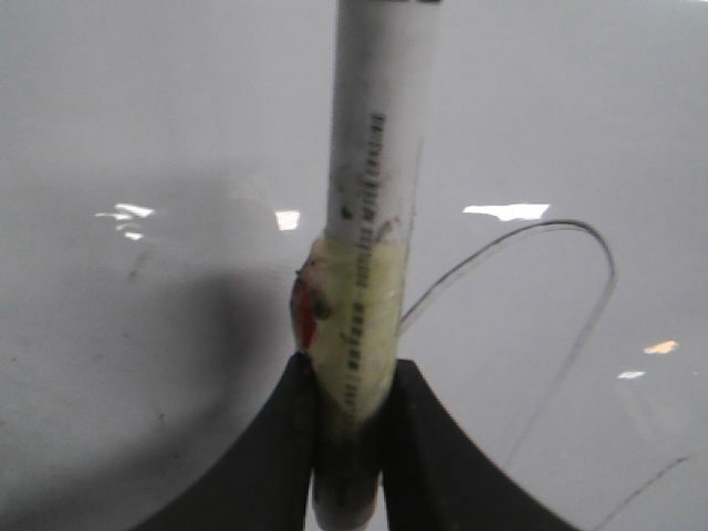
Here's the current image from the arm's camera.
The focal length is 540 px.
1. Which is farther away in this picture, the white marker near (377, 166) or the point at (492, 170)?
the point at (492, 170)
2. Can you estimate how far the point at (239, 497) is from the point at (220, 445)? Answer in cm.
about 8.6 cm
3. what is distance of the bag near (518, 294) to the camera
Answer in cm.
not visible
